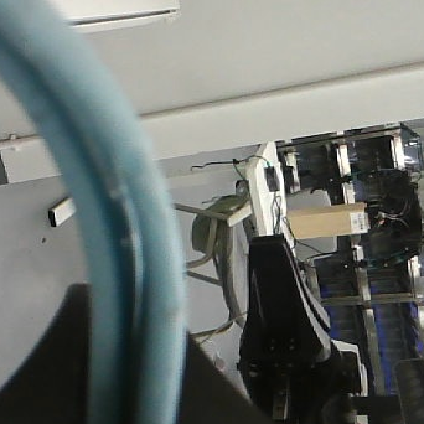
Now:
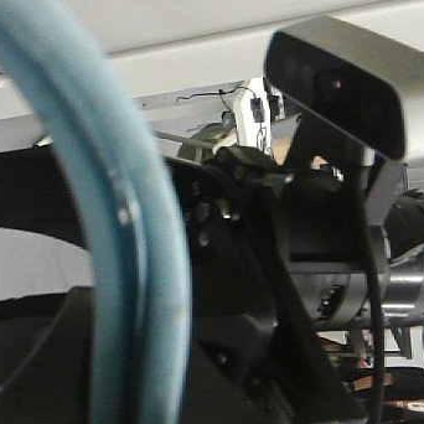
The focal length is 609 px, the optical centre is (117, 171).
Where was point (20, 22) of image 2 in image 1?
moved
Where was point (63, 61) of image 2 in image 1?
moved
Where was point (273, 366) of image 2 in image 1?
moved
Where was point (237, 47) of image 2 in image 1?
[248, 112]
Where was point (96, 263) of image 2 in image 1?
moved
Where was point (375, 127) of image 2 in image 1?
moved
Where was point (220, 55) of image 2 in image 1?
[231, 119]
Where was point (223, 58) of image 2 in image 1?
[235, 123]
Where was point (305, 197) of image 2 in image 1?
moved
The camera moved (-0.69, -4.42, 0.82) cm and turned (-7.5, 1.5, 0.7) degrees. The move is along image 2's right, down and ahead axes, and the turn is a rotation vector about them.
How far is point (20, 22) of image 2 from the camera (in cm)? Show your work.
Same point in image 1: it moved, so can't triangulate
Estimated depth ≈ 7.9 cm
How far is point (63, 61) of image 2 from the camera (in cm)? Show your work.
Same point in image 1: it moved, so can't triangulate
Estimated depth ≈ 7.9 cm
